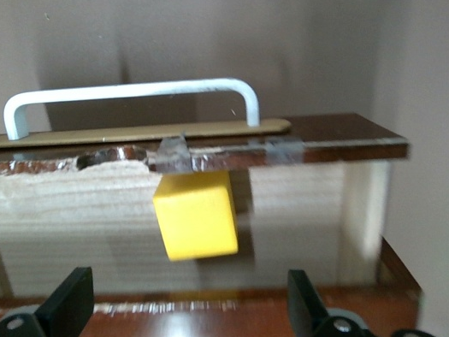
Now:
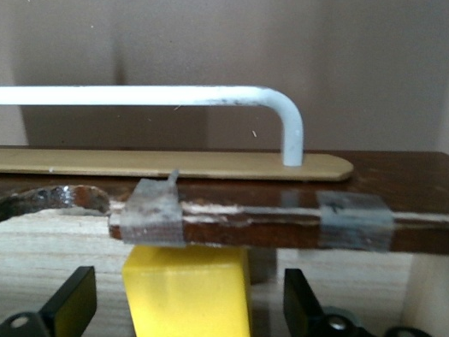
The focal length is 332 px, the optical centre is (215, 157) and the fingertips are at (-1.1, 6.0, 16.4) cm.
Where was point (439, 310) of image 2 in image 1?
[354, 212]
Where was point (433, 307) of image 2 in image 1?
[353, 214]
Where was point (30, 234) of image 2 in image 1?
[78, 193]
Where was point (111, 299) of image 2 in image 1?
[139, 236]
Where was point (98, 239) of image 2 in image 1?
[127, 192]
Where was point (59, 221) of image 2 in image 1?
[99, 180]
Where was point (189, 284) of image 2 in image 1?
[195, 201]
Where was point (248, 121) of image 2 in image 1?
[227, 103]
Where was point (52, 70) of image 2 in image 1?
[70, 73]
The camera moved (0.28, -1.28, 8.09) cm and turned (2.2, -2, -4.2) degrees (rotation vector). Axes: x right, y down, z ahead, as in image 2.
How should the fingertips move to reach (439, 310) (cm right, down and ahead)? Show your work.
Match in image 1: (354, 212)
Lens distortion: small
Corrected for the turn = (354, 212) rotated by (-2.2, 2, 4.2) degrees = (364, 237)
Parallax in x = 364 − 439 = -75 px
Pixels from centre = 364 − 215 = 149 px
Depth = (focal length × move right − pixels from centre × move ahead) ÷ parallax = (332 × 0.28 − 149 × 8.09) ÷ (-75) = (92.96 − 1205.41) ÷ (-75) = -1112.45 ÷ (-75) = 14.8 cm
Right of the camera ≈ 10.1 cm
Down from the camera ≈ 7.0 cm
Offset = (right, down, depth) − fingertips = (10.1, 7.0, 14.8) − (-1.1, 6.0, 16.4) = (11.2, 1.0, -1.6) cm
Would closing now pinch that exact spot? no
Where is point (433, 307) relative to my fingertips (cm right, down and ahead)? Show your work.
Match in image 1: (353, 214)
Lens distortion: small
Corrected for the turn = (353, 214) rotated by (-2.2, 2, 4.2) degrees = (363, 239)
Parallax in x = 363 − 433 = -70 px
Pixels from centre = 363 − 215 = 148 px
Depth = (focal length × move right − pixels from centre × move ahead) ÷ parallax = (332 × 0.28 − 148 × 8.09) ÷ (-70) = (92.96 − 1197.32) ÷ (-70) = -1104.36 ÷ (-70) = 15.8 cm
Right of the camera ≈ 10.5 cm
Down from the camera ≈ 7.3 cm
Offset = (right, down, depth) − fingertips = (10.5, 7.3, 15.8) − (-1.1, 6.0, 16.4) = (11.6, 1.3, -0.6) cm
Would closing now pinch that exact spot? no
